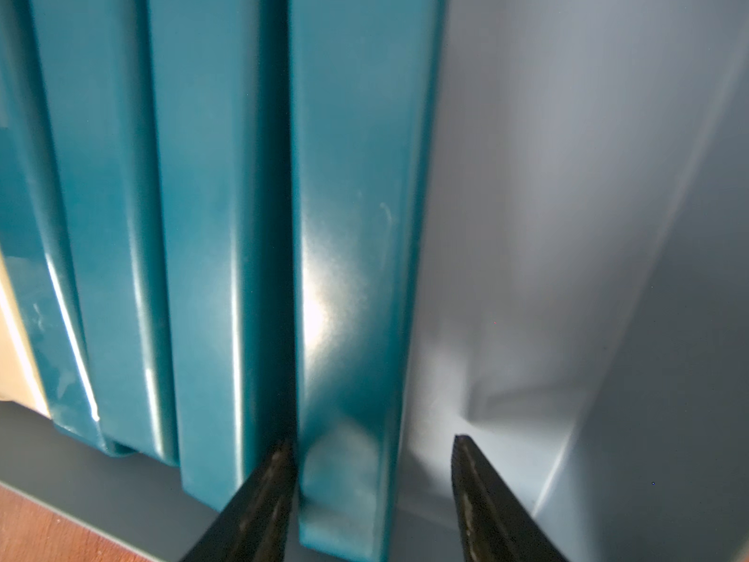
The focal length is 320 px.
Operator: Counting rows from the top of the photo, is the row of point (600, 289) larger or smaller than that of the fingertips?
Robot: The row number is smaller for point (600, 289).
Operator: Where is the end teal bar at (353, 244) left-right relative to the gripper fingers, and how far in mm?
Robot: It's 6 millimetres left.
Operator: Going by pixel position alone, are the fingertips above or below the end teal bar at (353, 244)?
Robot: The fingertips appear below the end teal bar at (353, 244) in the photo.
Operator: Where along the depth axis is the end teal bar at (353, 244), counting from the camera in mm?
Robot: Estimated at 66 millimetres.
